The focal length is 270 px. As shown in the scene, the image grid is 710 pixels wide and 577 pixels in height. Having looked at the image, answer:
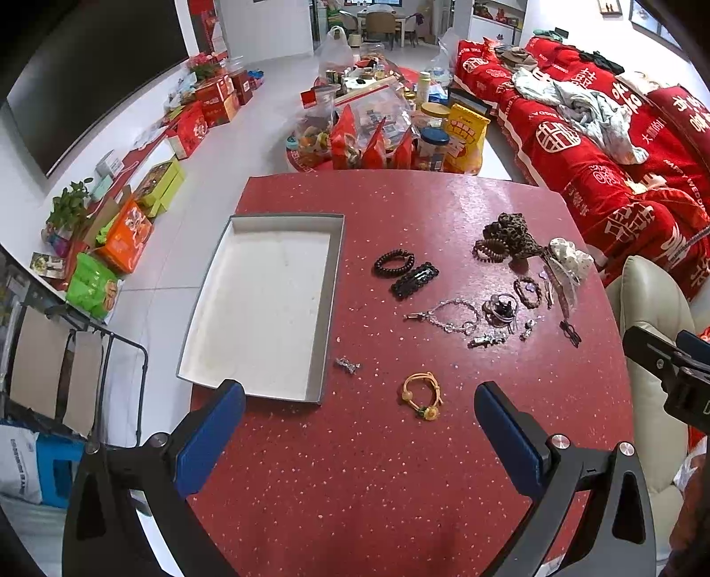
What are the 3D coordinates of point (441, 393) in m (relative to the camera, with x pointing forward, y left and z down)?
(0.330, -0.109, 0.117)

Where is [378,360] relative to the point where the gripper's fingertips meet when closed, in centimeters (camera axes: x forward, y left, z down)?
(22.3, -2.7, 4.1)

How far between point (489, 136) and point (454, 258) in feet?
6.007

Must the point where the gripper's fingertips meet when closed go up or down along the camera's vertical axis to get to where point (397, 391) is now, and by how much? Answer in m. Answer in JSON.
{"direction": "down", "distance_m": 0.078}

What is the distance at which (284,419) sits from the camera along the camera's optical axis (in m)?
0.320

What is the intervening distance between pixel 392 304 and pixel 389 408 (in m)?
0.146

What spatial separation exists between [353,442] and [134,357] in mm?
1173

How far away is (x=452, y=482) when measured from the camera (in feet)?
0.904

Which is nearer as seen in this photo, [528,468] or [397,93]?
[528,468]

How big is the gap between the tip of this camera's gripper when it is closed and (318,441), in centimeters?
22.9

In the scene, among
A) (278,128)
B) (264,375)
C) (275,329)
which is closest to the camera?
(264,375)

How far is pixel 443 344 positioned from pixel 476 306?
0.281ft

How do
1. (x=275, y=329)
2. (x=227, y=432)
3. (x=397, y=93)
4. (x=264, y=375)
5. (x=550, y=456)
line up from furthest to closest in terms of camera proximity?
(x=397, y=93) → (x=275, y=329) → (x=264, y=375) → (x=227, y=432) → (x=550, y=456)

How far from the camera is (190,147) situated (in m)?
1.587

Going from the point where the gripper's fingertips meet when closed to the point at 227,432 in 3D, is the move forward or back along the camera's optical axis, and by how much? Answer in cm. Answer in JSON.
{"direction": "back", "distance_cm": 4.1}

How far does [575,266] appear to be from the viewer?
0.393 meters

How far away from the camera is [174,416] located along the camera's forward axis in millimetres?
808

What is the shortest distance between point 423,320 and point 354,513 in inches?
10.92

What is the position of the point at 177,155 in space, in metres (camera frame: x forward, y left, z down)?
(1.544, 1.389, -1.140)

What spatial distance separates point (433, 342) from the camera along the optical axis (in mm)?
363

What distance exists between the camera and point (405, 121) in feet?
2.511

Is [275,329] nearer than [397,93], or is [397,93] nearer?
[275,329]

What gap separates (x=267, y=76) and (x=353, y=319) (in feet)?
12.585

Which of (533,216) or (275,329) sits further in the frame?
(533,216)

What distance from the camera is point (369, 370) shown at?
34.8 cm

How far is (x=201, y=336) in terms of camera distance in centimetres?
36.7

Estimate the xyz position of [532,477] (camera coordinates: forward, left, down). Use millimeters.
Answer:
(57, -53, 53)
